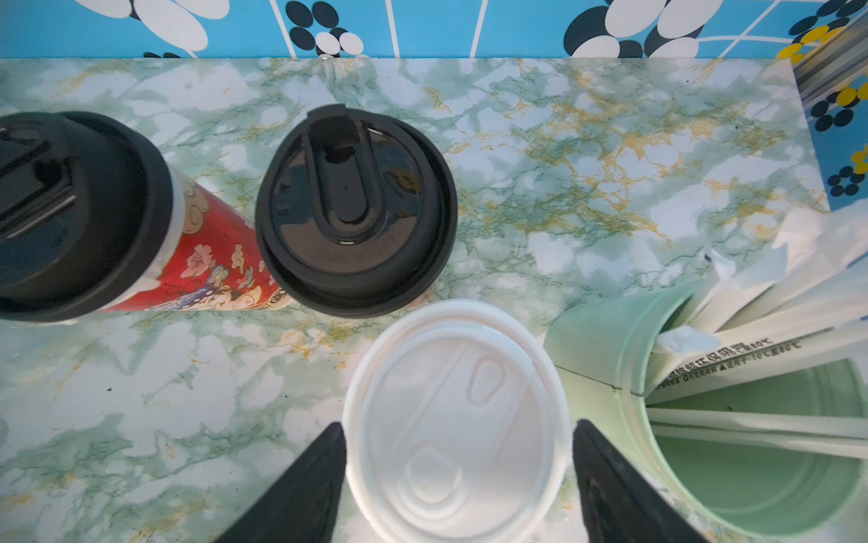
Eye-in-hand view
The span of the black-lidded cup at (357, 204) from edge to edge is 8.2 cm.
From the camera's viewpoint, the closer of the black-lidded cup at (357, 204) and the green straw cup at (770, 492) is the black-lidded cup.
